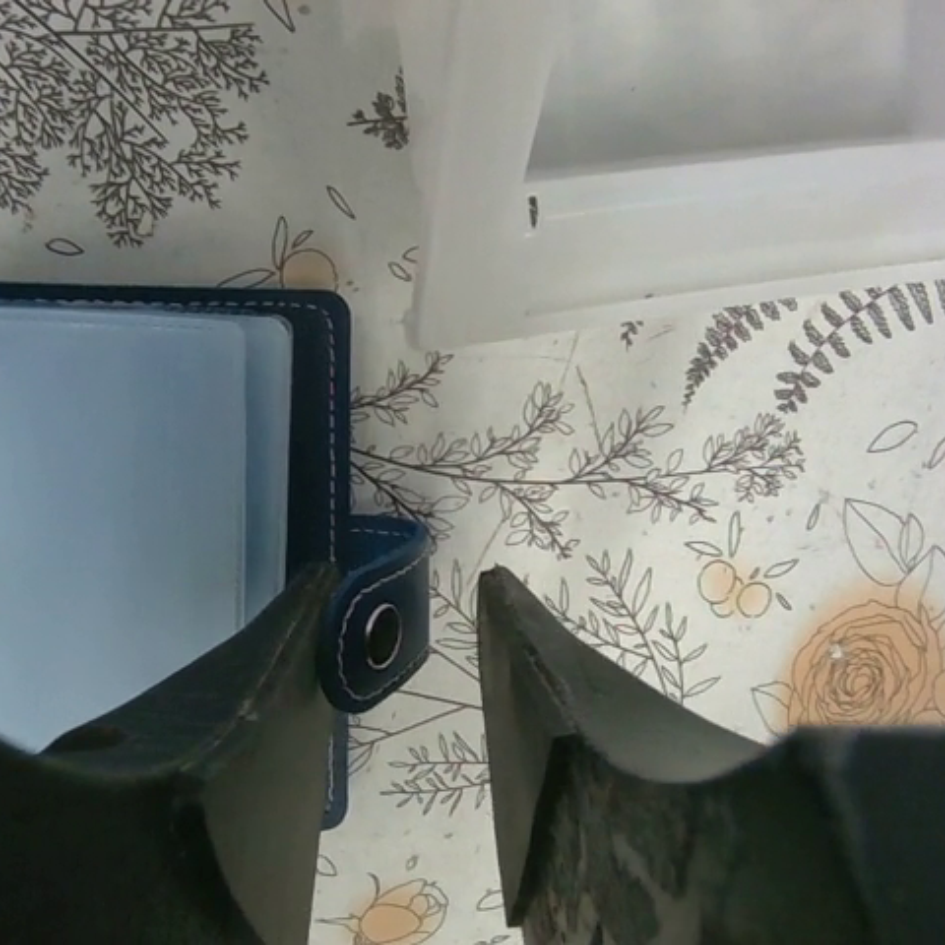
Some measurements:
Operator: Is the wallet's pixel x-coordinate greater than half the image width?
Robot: No.
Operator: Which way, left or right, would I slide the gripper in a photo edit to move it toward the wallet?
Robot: Left.
